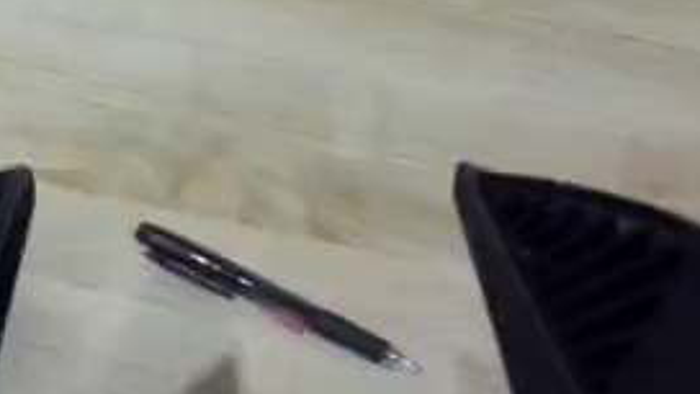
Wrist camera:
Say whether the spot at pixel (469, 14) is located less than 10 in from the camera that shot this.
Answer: No.
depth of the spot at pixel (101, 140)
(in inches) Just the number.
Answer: 18.2
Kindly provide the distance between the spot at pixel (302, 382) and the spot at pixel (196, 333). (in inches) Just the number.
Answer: 2.1
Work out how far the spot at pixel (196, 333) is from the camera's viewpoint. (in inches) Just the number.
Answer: 17.1
